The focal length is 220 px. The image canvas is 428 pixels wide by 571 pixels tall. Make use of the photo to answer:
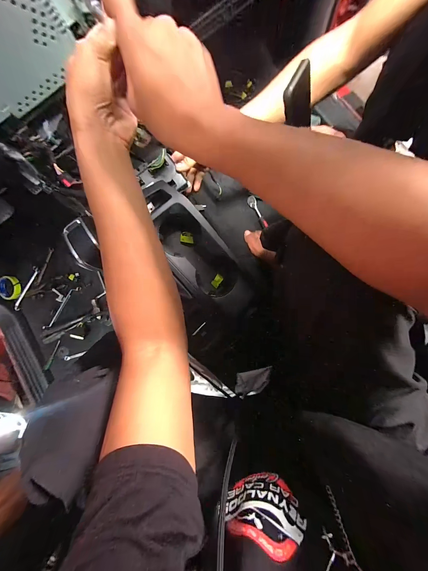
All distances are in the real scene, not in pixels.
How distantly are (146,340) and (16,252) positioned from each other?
35.97 inches

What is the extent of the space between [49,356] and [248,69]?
1.27 metres

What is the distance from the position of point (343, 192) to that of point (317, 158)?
0.03 m

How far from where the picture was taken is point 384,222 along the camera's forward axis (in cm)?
14.6

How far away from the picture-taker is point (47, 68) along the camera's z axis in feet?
0.97

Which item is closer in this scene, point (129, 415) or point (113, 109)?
point (129, 415)

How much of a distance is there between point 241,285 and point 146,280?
0.26 meters

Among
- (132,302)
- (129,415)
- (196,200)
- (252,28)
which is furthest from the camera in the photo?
(252,28)

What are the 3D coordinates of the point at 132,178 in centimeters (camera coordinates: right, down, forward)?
(-9.9, -13.0, 26.7)

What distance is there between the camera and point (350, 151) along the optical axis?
14.6cm

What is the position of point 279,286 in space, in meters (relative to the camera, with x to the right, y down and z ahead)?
(0.134, 0.002, 0.455)

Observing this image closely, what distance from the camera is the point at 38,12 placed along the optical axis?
25.1 centimetres

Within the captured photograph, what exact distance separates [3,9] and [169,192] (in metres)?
0.27

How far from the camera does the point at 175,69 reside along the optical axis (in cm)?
18.6

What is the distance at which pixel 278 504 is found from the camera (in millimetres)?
193

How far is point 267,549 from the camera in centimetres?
15.9

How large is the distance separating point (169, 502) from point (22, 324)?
1.01m

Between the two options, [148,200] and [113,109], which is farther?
[148,200]

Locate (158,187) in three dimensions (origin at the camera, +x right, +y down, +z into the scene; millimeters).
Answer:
(-110, -194, 437)

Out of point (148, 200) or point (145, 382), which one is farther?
point (148, 200)

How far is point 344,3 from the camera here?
66.5 cm

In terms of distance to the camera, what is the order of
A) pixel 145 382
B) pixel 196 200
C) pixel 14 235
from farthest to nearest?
pixel 14 235 > pixel 196 200 > pixel 145 382

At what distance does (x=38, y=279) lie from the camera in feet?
2.92
